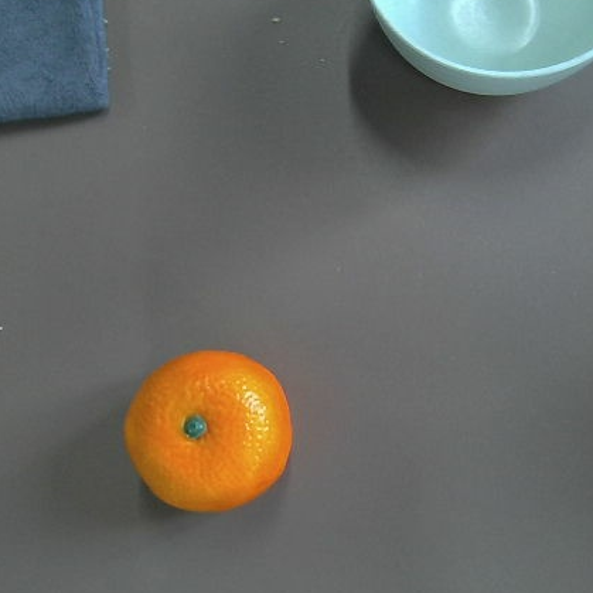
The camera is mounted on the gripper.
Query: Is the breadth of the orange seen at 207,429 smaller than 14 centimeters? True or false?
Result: true
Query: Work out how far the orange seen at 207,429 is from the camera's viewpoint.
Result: 27.1 centimeters
